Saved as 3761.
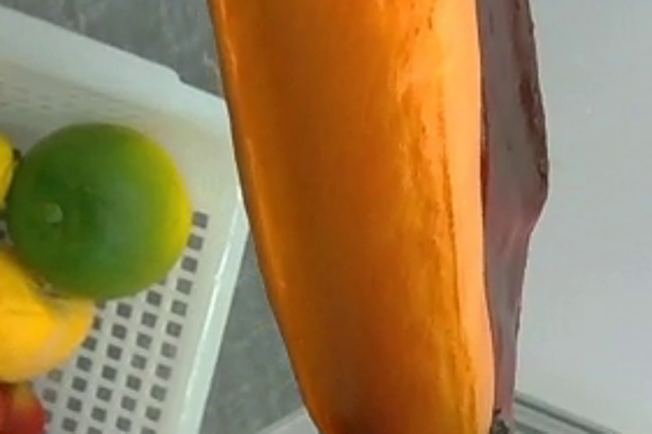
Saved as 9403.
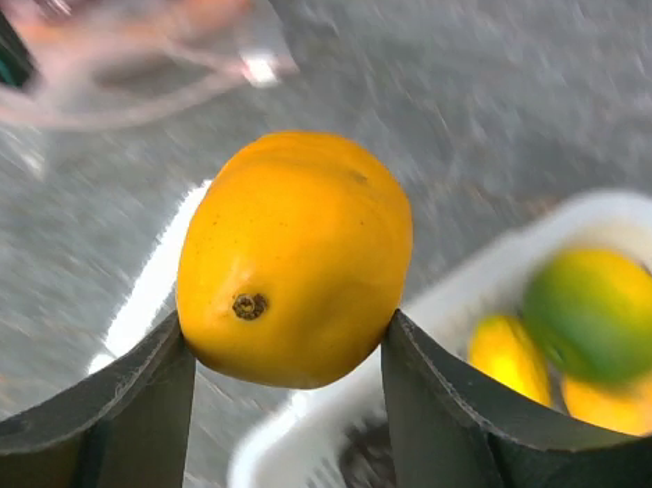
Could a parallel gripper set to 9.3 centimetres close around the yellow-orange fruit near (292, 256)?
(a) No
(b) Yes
b
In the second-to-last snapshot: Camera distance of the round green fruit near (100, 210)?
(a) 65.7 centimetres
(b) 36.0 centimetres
b
